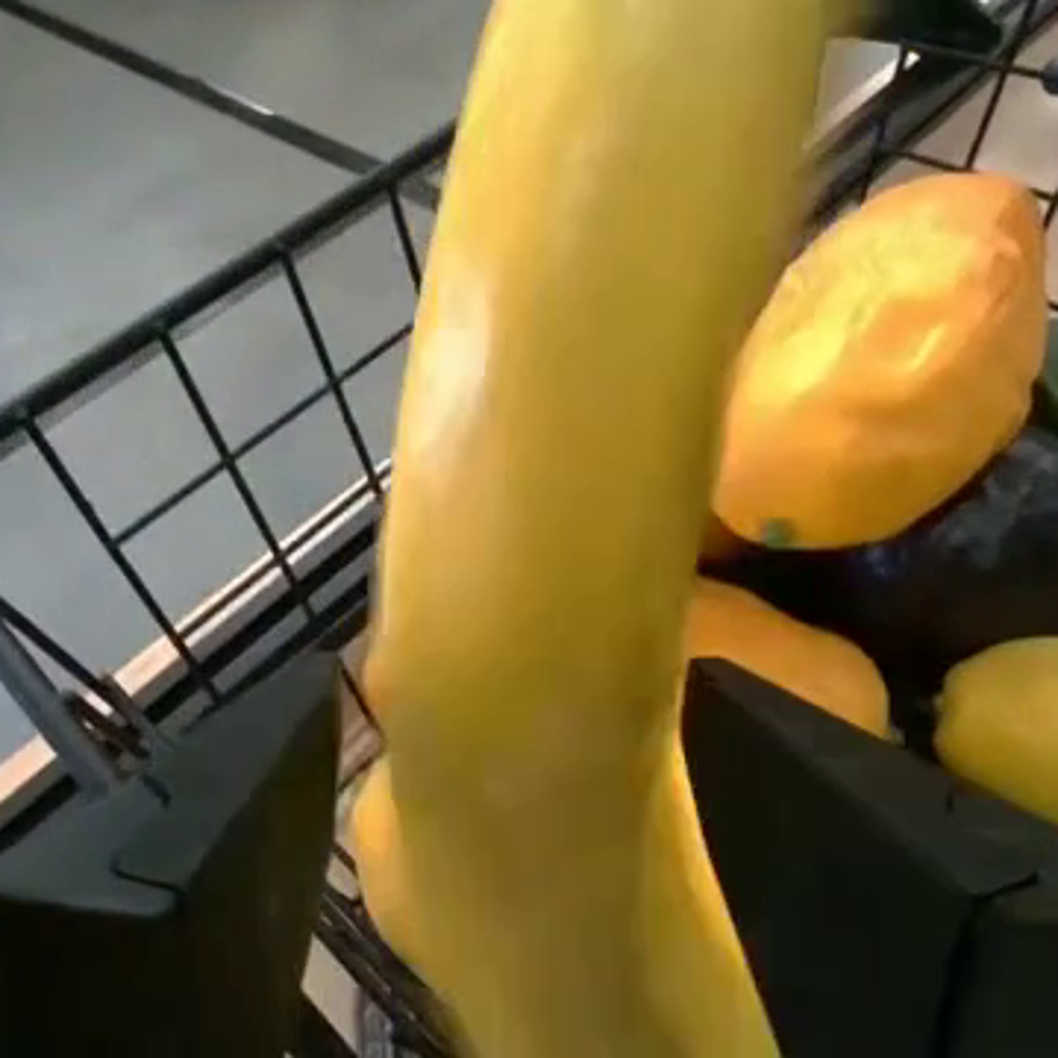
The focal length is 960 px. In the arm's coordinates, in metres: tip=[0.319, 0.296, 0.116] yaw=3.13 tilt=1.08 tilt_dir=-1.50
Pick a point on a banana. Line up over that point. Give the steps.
Banana: pixel (571, 504)
Going straight down, the gripper lands at: (532, 702)
Gap right in the picture ≈ 0.006 m
Gap up in the picture ≈ 0.003 m
Picture right, in the arm's axes = (cos(yaw), sin(yaw)) = (cos(3.13), sin(3.13)) = (-1.000, 0.012)
Picture up, in the arm's axes = (-sin(yaw), cos(yaw)) = (-0.012, -1.000)
Move = gap right × picture right + gap up × picture up = 0.006 × (-1.000, 0.012) + 0.003 × (-0.012, -1.000) = (-0.006, -0.003) m
Goal = tip + move = (0.319, 0.296) + (-0.006, -0.003) = (0.313, 0.293) m
Distance to move = √((-0.006)² + (-0.003)²) = 0.007 m
Lined up before the move (within 0.02 m)? 0.007 < 0.02, so yes
